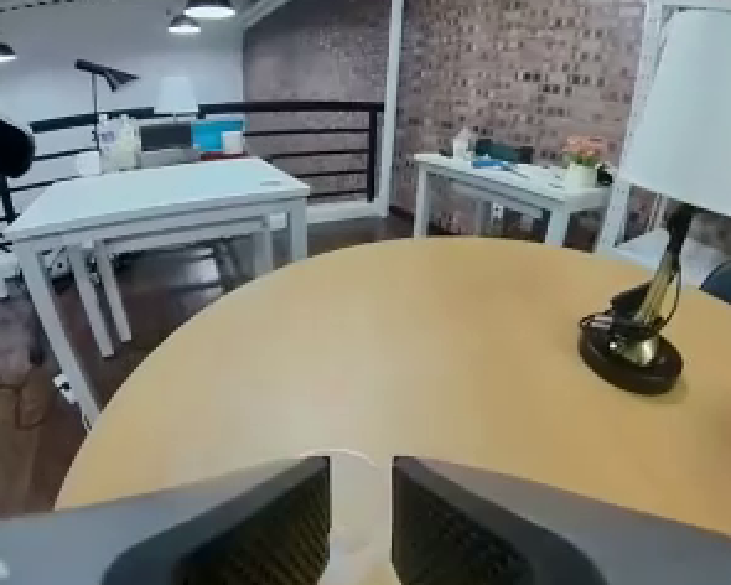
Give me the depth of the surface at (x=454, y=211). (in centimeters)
276.0 centimeters.
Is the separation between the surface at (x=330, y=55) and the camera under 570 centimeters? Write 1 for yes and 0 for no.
1
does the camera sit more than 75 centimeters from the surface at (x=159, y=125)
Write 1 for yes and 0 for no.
1
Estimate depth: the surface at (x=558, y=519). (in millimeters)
71 millimeters.
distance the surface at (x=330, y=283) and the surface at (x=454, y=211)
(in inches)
94.1 inches.
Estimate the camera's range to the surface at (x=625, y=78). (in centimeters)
146.5 centimeters.
